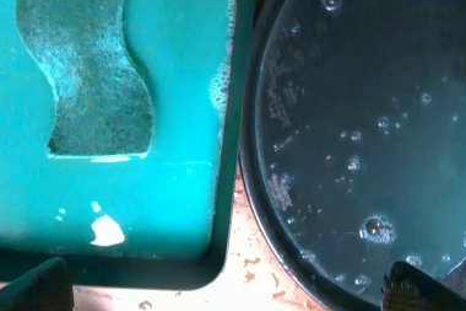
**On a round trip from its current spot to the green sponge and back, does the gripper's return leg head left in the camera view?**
no

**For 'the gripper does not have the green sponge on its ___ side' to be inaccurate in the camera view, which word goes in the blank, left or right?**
left

